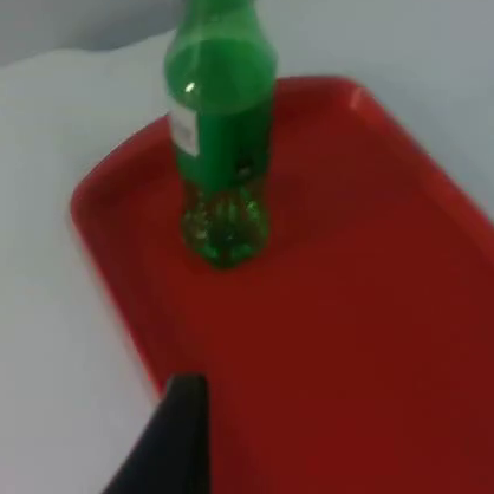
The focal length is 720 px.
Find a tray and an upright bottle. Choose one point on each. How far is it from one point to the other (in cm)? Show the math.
Tray: pixel (400, 342), depth ≈ 47.1 cm
Upright bottle: pixel (219, 128), depth ≈ 38.4 cm
Offset in the image plane ≈ 17.5 cm
Depth offset = 47.1 − 38.4 = 8.7 cm
Distance = √(offset in the image plane² + depth offset²) = √(17.5² + 8.7²) = 19.5 cm
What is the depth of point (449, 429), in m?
0.44
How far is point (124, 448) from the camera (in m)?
0.44
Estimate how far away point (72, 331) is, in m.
0.49
